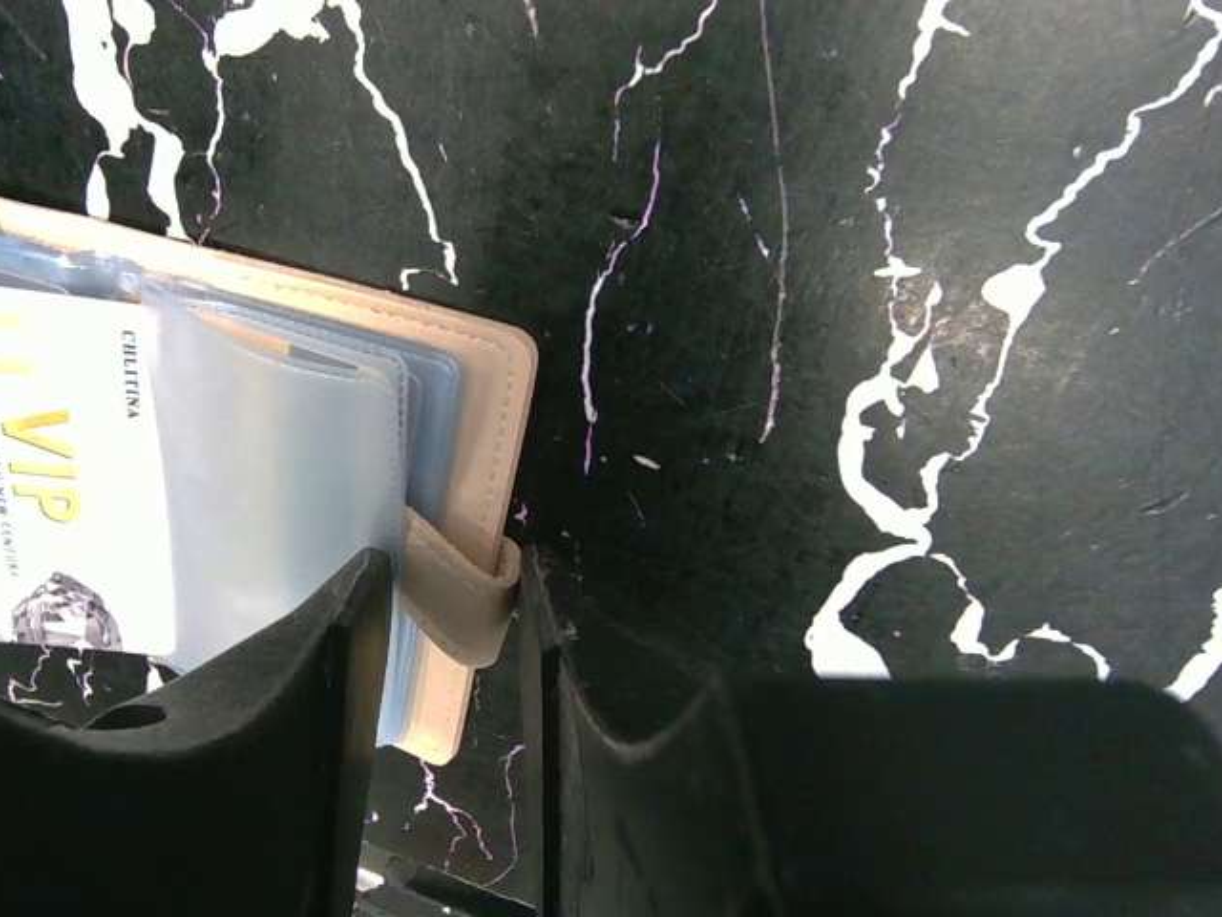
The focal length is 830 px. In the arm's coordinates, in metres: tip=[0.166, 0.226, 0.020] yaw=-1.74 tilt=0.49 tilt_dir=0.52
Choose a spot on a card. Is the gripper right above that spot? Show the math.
Card: at (29, 553)
Spot straight below the gripper: (450, 565)
Gap right in the picture ≈ -0.089 m
Gap up in the picture ≈ -0.010 m
Picture right, in the arm's axes = (cos(yaw), sin(yaw)) = (cos(-1.74), sin(-1.74)) = (-0.168, -0.986)
Picture up, in the arm's axes = (-sin(yaw), cos(yaw)) = (0.986, -0.168)
Move = gap right × picture right + gap up × picture up = -0.089 × (-0.168, -0.986) + (-0.010) × (0.986, -0.168) = (0.005, 0.089) m
New position = tip + move = (0.166, 0.226) + (0.005, 0.089) = (0.171, 0.315) m
Distance to move = √(0.005² + 0.089²) = 0.089 m
Lined up (within 0.02 m)? 0.089 ≥ 0.02, so no
